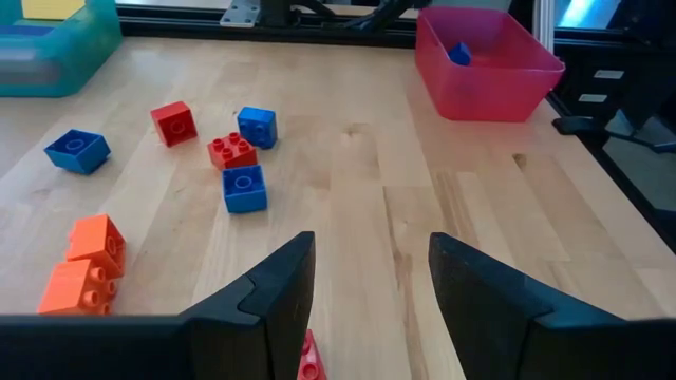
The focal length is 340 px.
**Looking at this image, is the blue block @ column 78, row 152 too wide for a gripper whose fingers open to 2 centimetres? Answer yes or no.**
yes

**Looking at the gripper camera image, is the blue cube @ column 257, row 121 wider than 5 centimetres? Answer yes or no.**
no

**Is the small red block @ column 311, row 362 at a smaller or larger distance from the camera than the blue block @ column 78, row 152? Say closer or farther.**
closer

**To get to the blue block @ column 78, row 152 in this view, which way must the small red block @ column 311, row 362 slide, left or right?**
left

